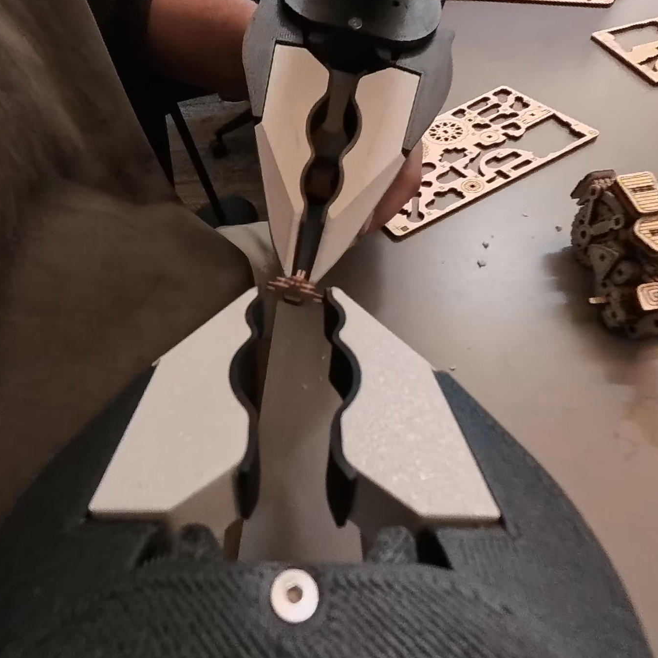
the depth at the point at (553,202), in mm? Leave out the unit.

261

For this photo, is the point at (432,113) or the point at (582,547) closer to the camera?

point at (582,547)

depth from camera for the point at (507,515)
In mm, please. Leave out the unit.

66

Distance of the point at (517,503) from the lens, in mm? Leave out the unit.

68

camera distance: the point at (388,431) less than the point at (369,33)? (yes/no)

Yes.

